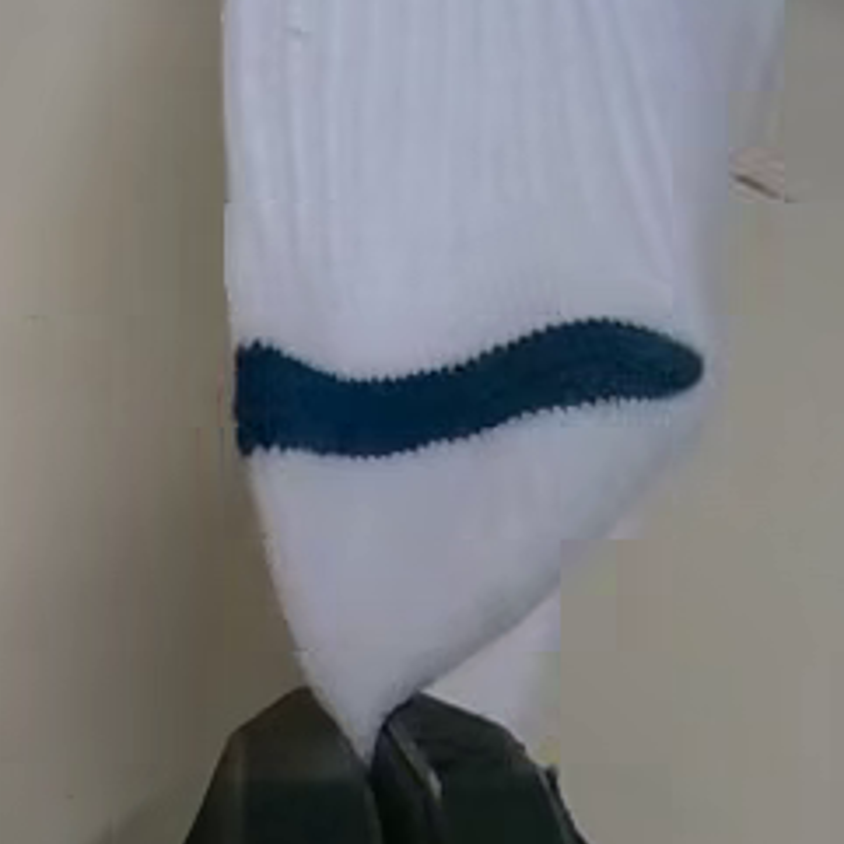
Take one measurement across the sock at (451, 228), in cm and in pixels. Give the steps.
Physical size: about 3.9 cm
Edge pixels: (231, 191), (704, 271)
Apparent size = sqrt((704 - 231)^2 + (271 - 191)^2) = 480 px
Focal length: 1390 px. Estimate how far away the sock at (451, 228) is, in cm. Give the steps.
Distance from the camera = focal length * physical size / apparent size = 1390 * 3.9 / 480 = 11.3 cm
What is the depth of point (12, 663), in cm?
11.8
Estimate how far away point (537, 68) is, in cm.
11.6
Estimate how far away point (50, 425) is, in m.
0.14
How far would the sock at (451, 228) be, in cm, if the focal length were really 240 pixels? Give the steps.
Distance from the camera = focal length * physical size / apparent size = 240 * 3.9 / 480 = 1.9 cm
